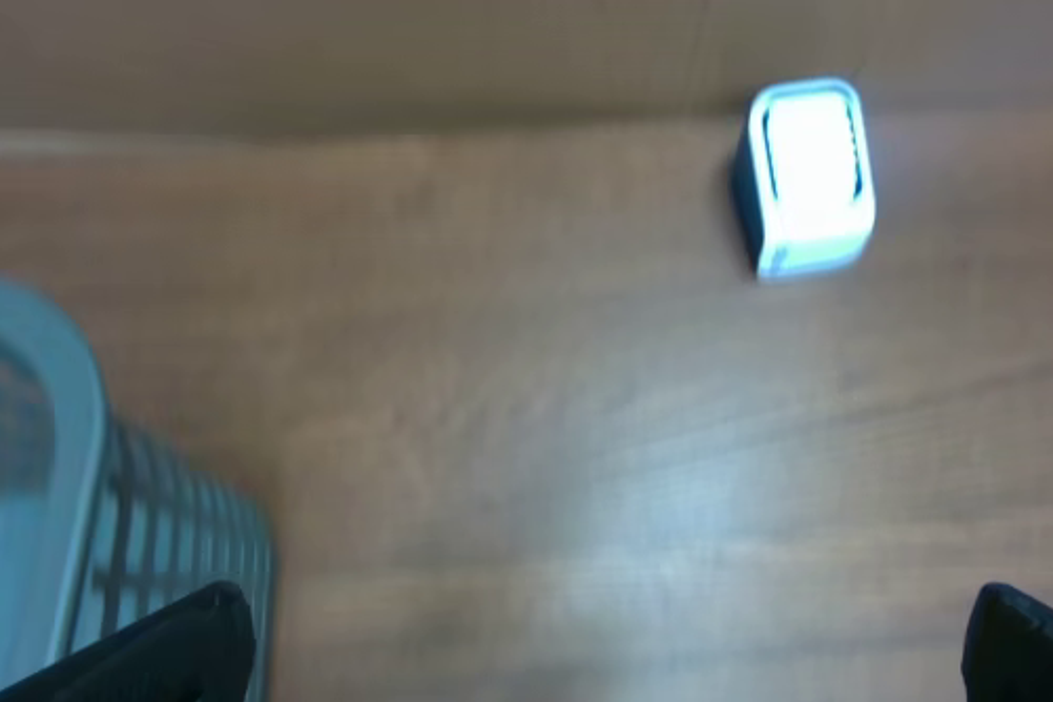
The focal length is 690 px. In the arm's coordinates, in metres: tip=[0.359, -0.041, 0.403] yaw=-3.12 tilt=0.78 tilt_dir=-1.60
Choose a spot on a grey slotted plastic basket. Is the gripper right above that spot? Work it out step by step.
Grey slotted plastic basket: at (76, 528)
Spot straight below the gripper: (562, 612)
Error right in the picture ≈ -0.165 m
Error up in the picture ≈ 0.025 m
Picture right, in the arm's axes = (cos(yaw), sin(yaw)) = (cos(-3.12), sin(-3.12)) = (-1.000, -0.022)
Picture up, in the arm's axes = (-sin(yaw), cos(yaw)) = (0.022, -1.000)
Move = error right × picture right + error up × picture up = -0.165 × (-1.000, -0.022) + 0.025 × (0.022, -1.000) = (0.166, -0.021) m
Target = tip + move = (0.359, -0.041) + (0.166, -0.021) = (0.525, -0.062) m
Distance to move = √(0.166² + (-0.021)²) = 0.167 m
Lined up (within 0.02 m)? 0.167 ≥ 0.02, so no
